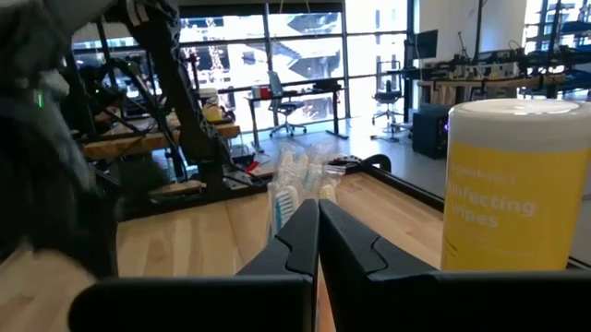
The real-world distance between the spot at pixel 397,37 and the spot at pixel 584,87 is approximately 2.48 m.
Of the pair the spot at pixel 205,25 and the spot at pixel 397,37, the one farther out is the spot at pixel 397,37.
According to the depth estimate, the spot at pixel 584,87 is 2.91 m from the camera.
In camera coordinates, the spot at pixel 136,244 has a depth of 0.51 m.
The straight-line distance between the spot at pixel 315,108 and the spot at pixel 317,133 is 0.40 m.
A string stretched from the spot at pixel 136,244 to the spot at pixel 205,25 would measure 4.20 m.
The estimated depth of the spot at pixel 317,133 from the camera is 4.44 m.
